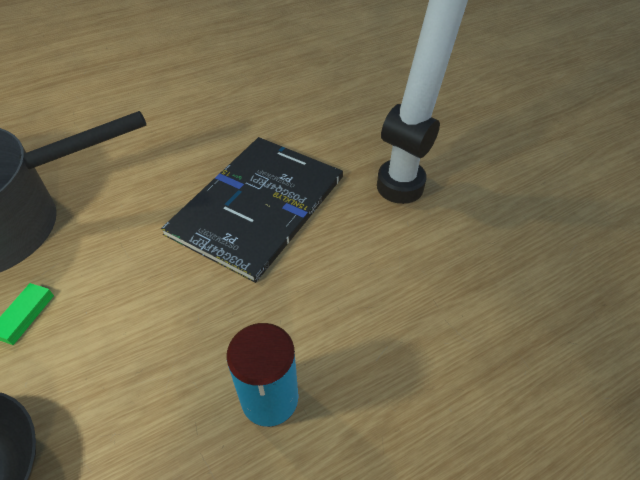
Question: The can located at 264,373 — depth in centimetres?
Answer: 45.0 centimetres

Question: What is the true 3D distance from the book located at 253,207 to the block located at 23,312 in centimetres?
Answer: 33.3 centimetres

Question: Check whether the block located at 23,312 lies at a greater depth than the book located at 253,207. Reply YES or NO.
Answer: NO

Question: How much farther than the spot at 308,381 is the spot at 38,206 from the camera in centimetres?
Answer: 11.3 centimetres

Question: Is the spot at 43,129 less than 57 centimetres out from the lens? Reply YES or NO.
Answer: NO

